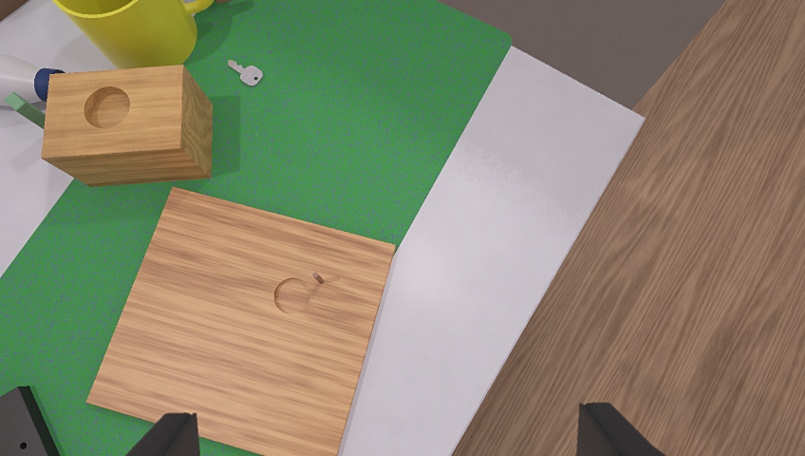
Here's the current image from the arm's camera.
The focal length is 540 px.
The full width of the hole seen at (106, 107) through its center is 0.04 m.
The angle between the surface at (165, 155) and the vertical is 0 degrees.
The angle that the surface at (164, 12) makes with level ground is 90 degrees.
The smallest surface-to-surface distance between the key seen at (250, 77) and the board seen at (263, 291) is 0.12 m.
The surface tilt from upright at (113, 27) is 0 degrees.
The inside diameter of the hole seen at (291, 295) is 0.03 m.
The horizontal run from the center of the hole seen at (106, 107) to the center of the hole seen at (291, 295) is 0.20 m.
